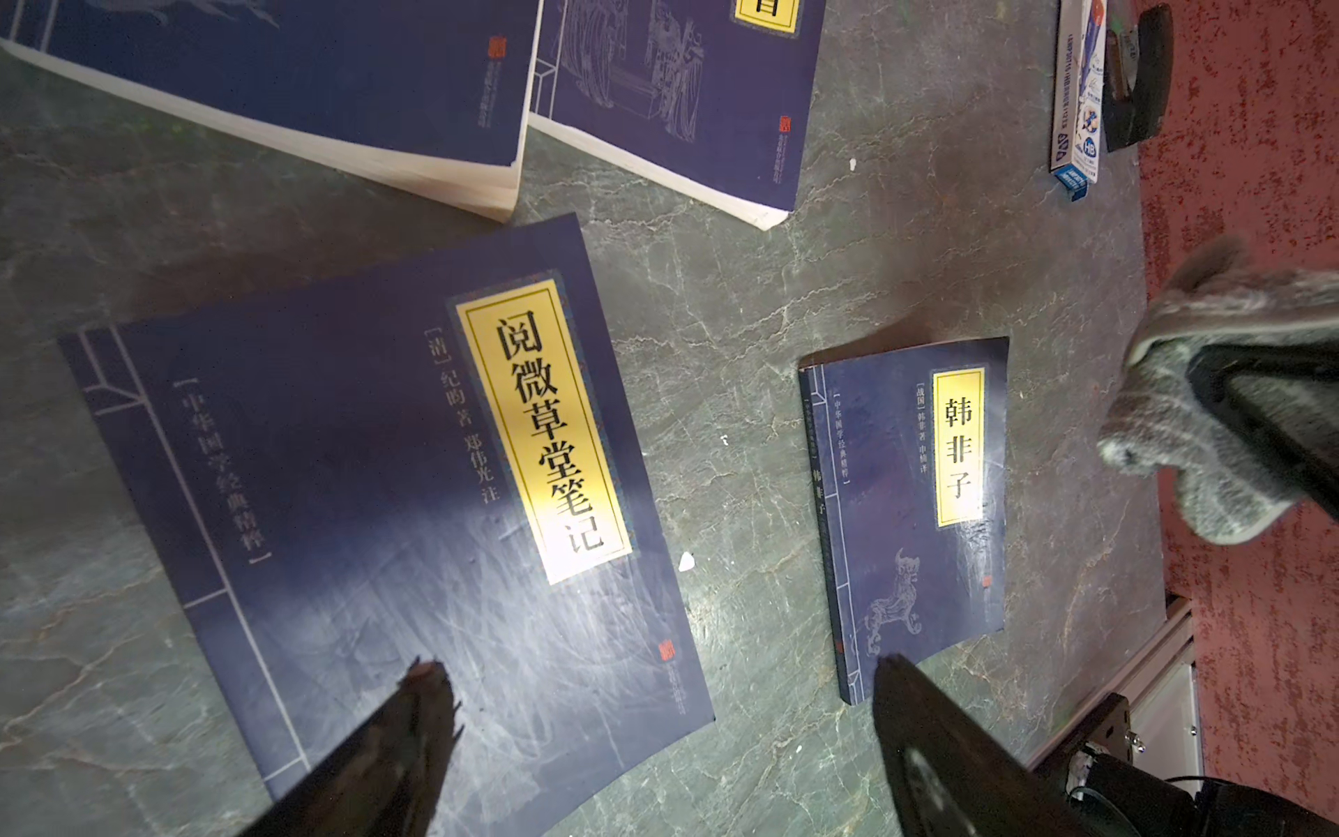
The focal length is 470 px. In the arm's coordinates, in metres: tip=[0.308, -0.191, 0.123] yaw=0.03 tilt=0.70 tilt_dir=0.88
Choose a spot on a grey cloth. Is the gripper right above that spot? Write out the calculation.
Grey cloth: pixel (1211, 303)
Where the gripper would land: (559, 581)
Offset right in the picture: about 0.222 m
Offset up in the picture: about 0.092 m
Picture right, in the arm's axes = (cos(yaw), sin(yaw)) = (cos(0.03), sin(0.03)) = (1.000, 0.030)
Picture up, in the arm's axes = (-sin(yaw), cos(yaw)) = (-0.030, 1.000)
Move = offset right * picture right + offset up * picture up = 0.222 * (1.000, 0.030) + 0.092 * (-0.030, 1.000) = (0.219, 0.099) m
New position = tip + move = (0.308, -0.191) + (0.219, 0.099) = (0.527, -0.092) m
Distance to move = sqrt(0.219^2 + 0.099^2) = 0.240 m
Lined up (within 0.02 m)? 0.240 >= 0.02, so no
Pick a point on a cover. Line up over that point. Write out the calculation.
Cover: pixel (685, 79)
Where the gripper would land: (559, 581)
Offset right in the picture: about 0.063 m
Offset up in the picture: about 0.198 m
Picture right, in the arm's axes = (cos(yaw), sin(yaw)) = (cos(0.03), sin(0.03)) = (1.000, 0.030)
Picture up, in the arm's axes = (-sin(yaw), cos(yaw)) = (-0.030, 1.000)
Move = offset right * picture right + offset up * picture up = 0.063 * (1.000, 0.030) + 0.198 * (-0.030, 1.000) = (0.057, 0.200) m
New position = tip + move = (0.308, -0.191) + (0.057, 0.200) = (0.365, 0.009) m
Distance to move = sqrt(0.057^2 + 0.200^2) = 0.208 m
Lined up before the move (within 0.02 m)? 0.208 >= 0.02, so no
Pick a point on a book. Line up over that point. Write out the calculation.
Book: pixel (374, 446)
Where the gripper would land: (559, 581)
Offset right in the picture: about -0.055 m
Offset up in the picture: about 0.044 m
Picture right, in the arm's axes = (cos(yaw), sin(yaw)) = (cos(0.03), sin(0.03)) = (1.000, 0.030)
Picture up, in the arm's axes = (-sin(yaw), cos(yaw)) = (-0.030, 1.000)
Move = offset right * picture right + offset up * picture up = -0.055 * (1.000, 0.030) + 0.044 * (-0.030, 1.000) = (-0.056, 0.042) m
New position = tip + move = (0.308, -0.191) + (-0.056, 0.042) = (0.252, -0.149) m
Distance to move = sqrt((-0.056)^2 + 0.042^2) = 0.070 m
Lined up before the move (within 0.02 m)? 0.070 >= 0.02, so no
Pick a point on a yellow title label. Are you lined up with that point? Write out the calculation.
Yellow title label: pixel (518, 335)
Where the gripper would land: (559, 581)
Offset right in the picture: about -0.017 m
Offset up in the picture: about 0.075 m
Picture right, in the arm's axes = (cos(yaw), sin(yaw)) = (cos(0.03), sin(0.03)) = (1.000, 0.030)
Picture up, in the arm's axes = (-sin(yaw), cos(yaw)) = (-0.030, 1.000)
Move = offset right * picture right + offset up * picture up = -0.017 * (1.000, 0.030) + 0.075 * (-0.030, 1.000) = (-0.019, 0.074) m
New position = tip + move = (0.308, -0.191) + (-0.019, 0.074) = (0.289, -0.117) m
Distance to move = sqrt((-0.019)^2 + 0.074^2) = 0.076 m
Lined up (within 0.02 m)? 0.076 >= 0.02, so no
